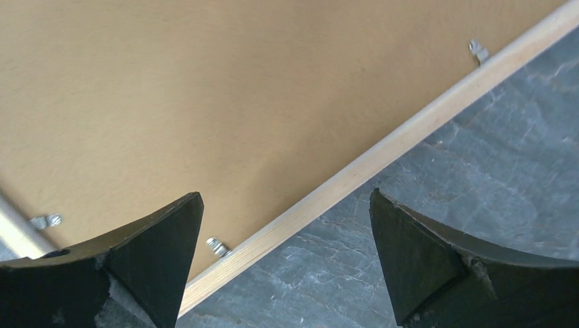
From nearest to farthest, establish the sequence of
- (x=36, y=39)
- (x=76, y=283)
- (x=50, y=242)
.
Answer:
(x=76, y=283) < (x=36, y=39) < (x=50, y=242)

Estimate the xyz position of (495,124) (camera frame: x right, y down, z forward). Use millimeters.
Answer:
(158, -31, 224)

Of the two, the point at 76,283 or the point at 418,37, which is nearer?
the point at 76,283

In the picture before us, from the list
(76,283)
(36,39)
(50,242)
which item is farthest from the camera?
(50,242)

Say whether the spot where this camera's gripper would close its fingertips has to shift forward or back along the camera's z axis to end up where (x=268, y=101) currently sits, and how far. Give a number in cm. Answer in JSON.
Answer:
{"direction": "forward", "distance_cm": 5.4}

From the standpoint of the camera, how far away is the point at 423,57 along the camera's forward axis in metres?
0.21

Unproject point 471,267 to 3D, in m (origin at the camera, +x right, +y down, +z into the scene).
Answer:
(0.042, 0.023, 0.067)

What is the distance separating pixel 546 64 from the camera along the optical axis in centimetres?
21.7

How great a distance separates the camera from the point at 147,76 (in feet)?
0.64

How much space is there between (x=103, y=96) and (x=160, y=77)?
40 mm

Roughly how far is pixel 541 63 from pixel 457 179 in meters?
0.10

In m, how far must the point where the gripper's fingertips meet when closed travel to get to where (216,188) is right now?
0.08

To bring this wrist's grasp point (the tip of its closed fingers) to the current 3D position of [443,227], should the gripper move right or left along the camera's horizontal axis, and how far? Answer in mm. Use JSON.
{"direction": "right", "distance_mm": 53}

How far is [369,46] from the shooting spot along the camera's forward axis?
0.20 m

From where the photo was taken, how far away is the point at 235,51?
196mm

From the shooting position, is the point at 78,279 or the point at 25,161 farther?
the point at 25,161

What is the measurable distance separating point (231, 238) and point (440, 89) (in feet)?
0.61

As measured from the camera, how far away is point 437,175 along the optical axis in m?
0.23

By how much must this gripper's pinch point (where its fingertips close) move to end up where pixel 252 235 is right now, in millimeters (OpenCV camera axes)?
(-24, 35, 68)

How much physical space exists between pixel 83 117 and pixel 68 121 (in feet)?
0.04

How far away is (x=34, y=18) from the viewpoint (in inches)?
7.30

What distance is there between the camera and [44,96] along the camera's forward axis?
0.636ft

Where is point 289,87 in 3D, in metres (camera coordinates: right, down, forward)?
(0.001, -0.054, 0.203)

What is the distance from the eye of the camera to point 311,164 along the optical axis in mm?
216

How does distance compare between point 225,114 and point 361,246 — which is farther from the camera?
point 361,246

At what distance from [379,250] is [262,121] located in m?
0.12

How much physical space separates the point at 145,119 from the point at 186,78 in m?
0.04
